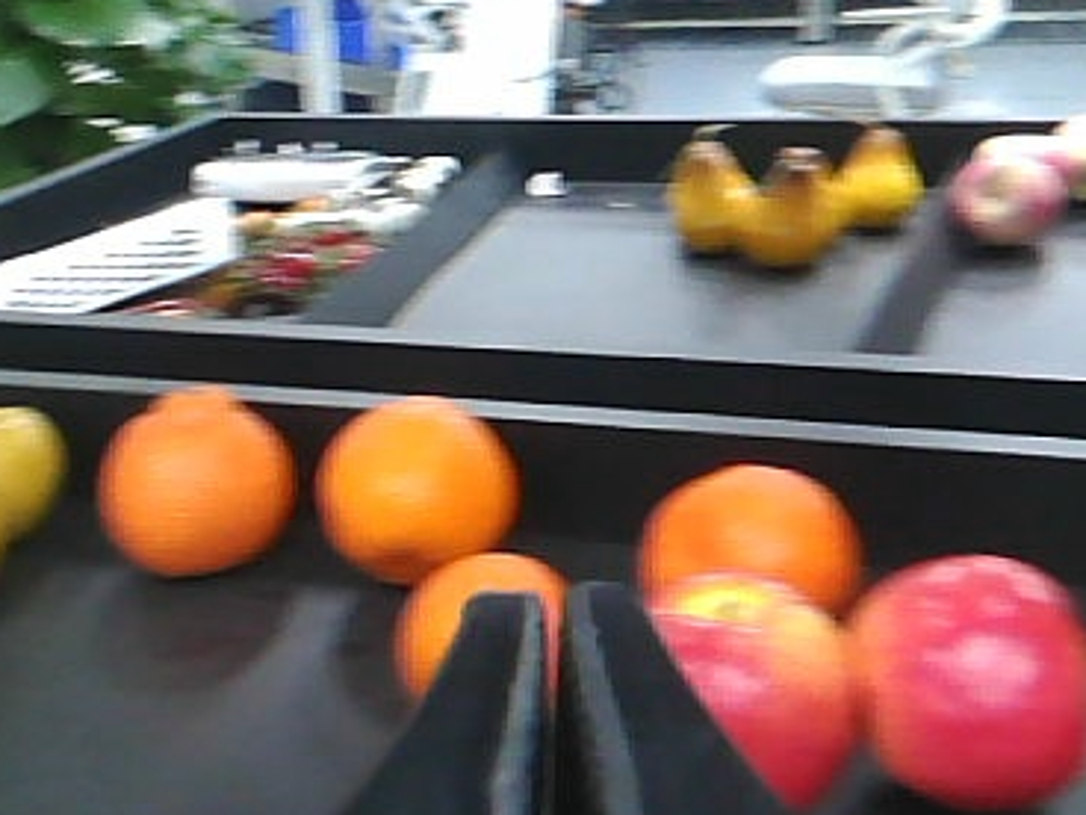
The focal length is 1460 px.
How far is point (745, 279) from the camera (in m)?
1.217
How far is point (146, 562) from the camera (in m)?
0.750
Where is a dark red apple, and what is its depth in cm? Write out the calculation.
Location: (972, 651)
Edge pixels: (973, 556), (973, 810)
Apparent size = 810 - 556 = 254 px
Actual size ≈ 9.1 cm
Depth = focal length × actual size / apparent size = 1460 × 9.1 / 254 = 52.3 cm
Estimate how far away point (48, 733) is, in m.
0.636
